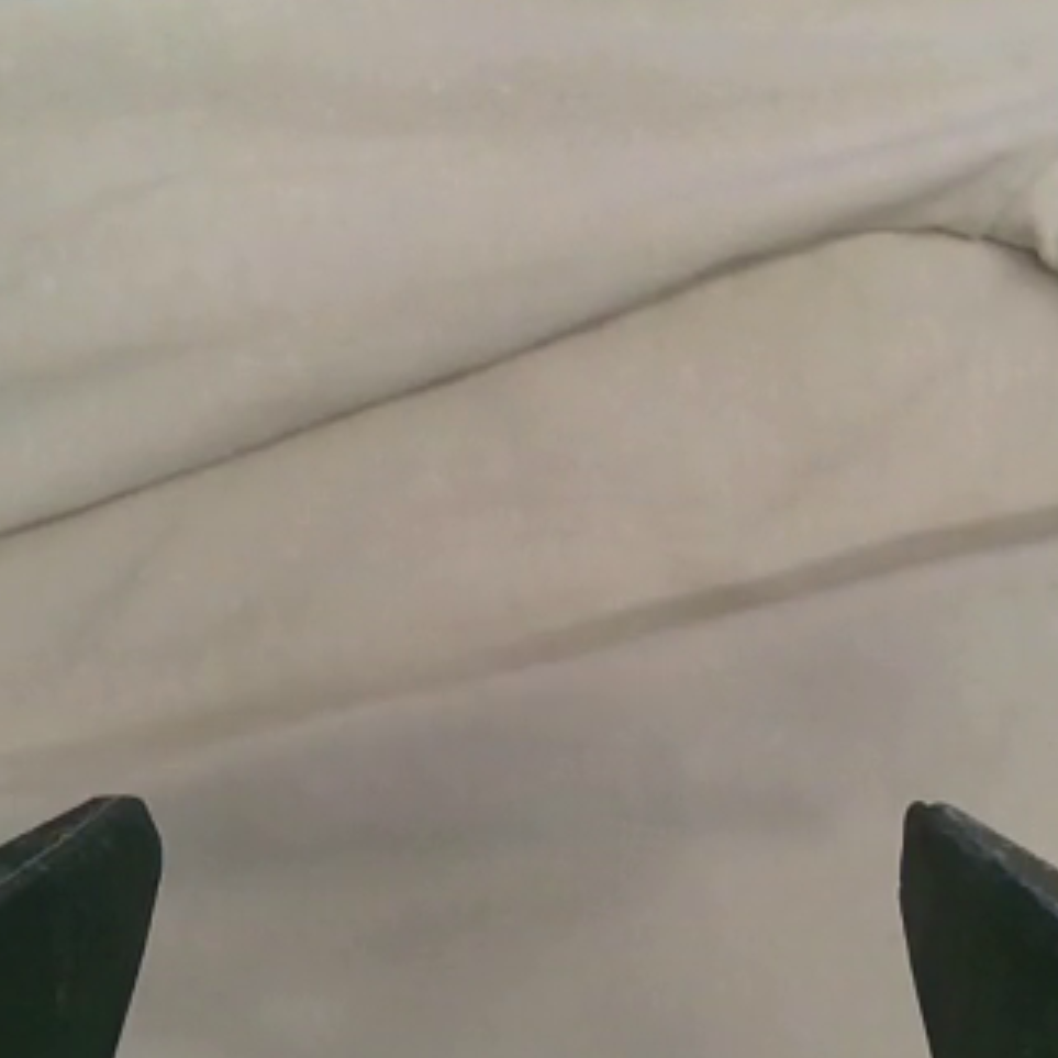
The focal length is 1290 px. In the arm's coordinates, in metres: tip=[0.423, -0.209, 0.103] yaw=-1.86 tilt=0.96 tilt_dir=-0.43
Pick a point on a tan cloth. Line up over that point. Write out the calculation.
Tan cloth: pixel (512, 436)
Where the gripper would land: (446, 803)
Error right in the image ~ 0.012 m
Error up in the image ~ 0.069 m
Image right, in the arm's axes = (cos(yaw), sin(yaw)) = (cos(-1.86), sin(-1.86)) = (-0.285, -0.958)
Image up, in the arm's axes = (-sin(yaw), cos(yaw)) = (0.958, -0.285)
Move = error right * image right + error up * image up = 0.012 * (-0.285, -0.958) + 0.069 * (0.958, -0.285) = (0.063, -0.031) m
New position = tip + move = (0.423, -0.209) + (0.063, -0.031) = (0.486, -0.240) m
Length of the move = sqrt(0.063**2 + (-0.031)**2) = 0.070 m
Lined up before the move (within 0.02 m)? 0.070 >= 0.02, so no
